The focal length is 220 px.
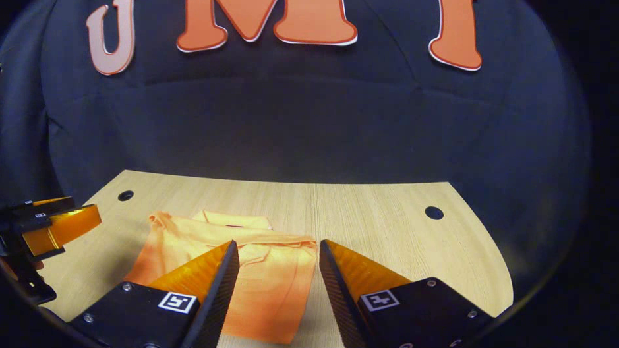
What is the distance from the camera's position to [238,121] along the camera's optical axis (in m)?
0.416

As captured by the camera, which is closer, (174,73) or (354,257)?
(354,257)

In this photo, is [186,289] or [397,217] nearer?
[186,289]

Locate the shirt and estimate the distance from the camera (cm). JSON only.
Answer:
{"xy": [265, 290], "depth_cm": 26.5}

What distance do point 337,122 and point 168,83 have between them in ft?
1.253

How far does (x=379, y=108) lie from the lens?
40.0 cm

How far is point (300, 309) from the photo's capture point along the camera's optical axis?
0.812 feet

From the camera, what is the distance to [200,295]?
0.242 ft

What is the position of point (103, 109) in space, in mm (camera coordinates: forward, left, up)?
(342, 562, 194)

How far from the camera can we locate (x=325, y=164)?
19.66 inches

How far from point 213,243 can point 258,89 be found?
340 mm

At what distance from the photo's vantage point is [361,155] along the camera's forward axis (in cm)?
48.4

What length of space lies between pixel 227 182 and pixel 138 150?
30.7 centimetres

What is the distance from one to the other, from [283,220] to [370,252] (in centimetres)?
18.6

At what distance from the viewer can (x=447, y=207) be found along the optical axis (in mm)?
454

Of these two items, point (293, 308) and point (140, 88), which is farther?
point (140, 88)

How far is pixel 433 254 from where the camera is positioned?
0.332 metres

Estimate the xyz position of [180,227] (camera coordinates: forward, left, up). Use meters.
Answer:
(0.354, 0.252, -0.128)
